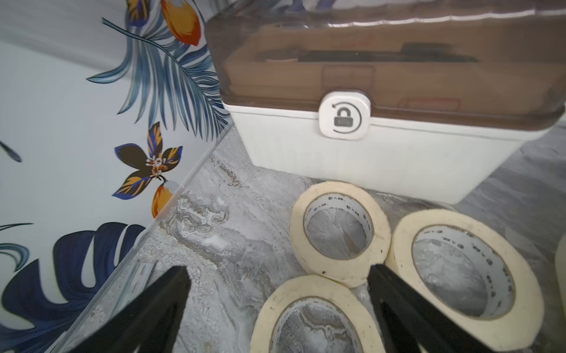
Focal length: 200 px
the storage box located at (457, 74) camera range = 160 mm.
the cream art tape roll located at (329, 194) lateral position vs fingertips = 68 mm to the right.
TCP to the cream art tape roll located at (329, 194) along tool axis = 158 mm.
alignment offset from the tool axis to the storage box = 145 mm to the right and 77 mm up.
